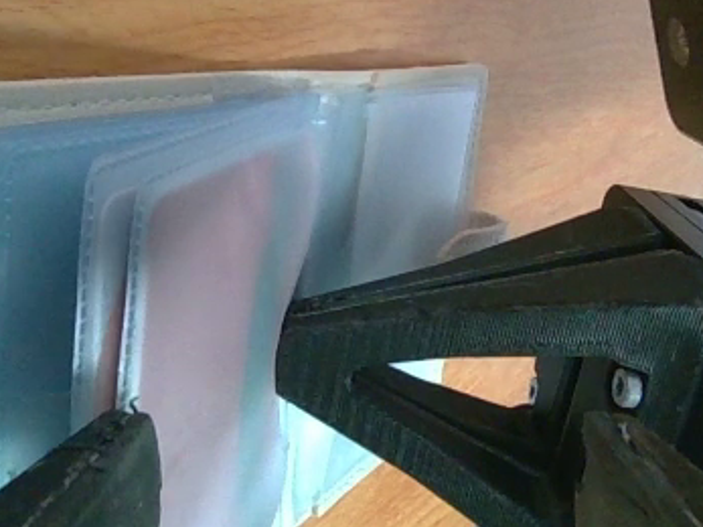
How far does the camera sit from pixel column 264, row 457 (cm)? Round it.

16 centimetres.

Any idea how far pixel column 669, row 238 is from pixel column 134, row 183 (cm)? Round it.

10 centimetres.

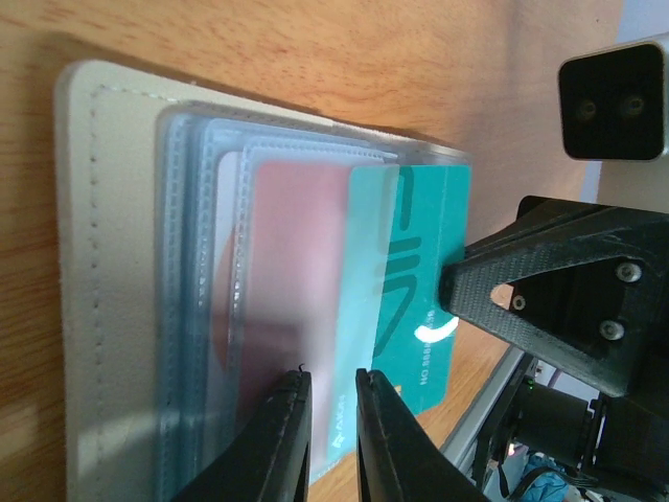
How far does the camera sit from pixel column 178, row 126 (cm)? Round it.

6 centimetres.

Any idea how far pixel column 639, row 150 is from pixel column 178, row 126 (cm)? Round it.

17 centimetres.

